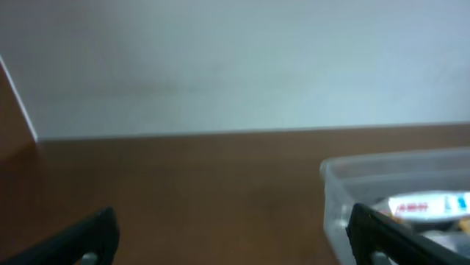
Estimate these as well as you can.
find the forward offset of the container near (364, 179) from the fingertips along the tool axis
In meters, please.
roughly 0.186 meters

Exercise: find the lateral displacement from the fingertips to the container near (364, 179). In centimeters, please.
17.2 centimeters to the right

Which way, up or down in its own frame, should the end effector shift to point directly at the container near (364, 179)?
down

